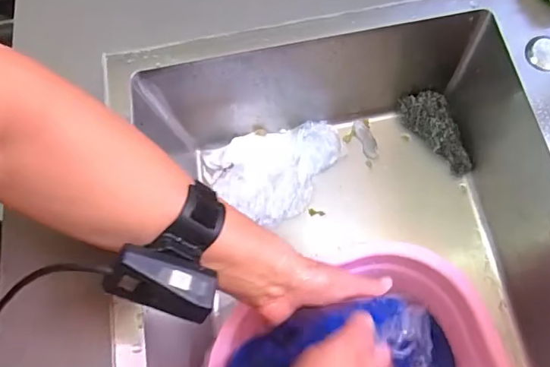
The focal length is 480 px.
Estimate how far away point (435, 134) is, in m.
0.584
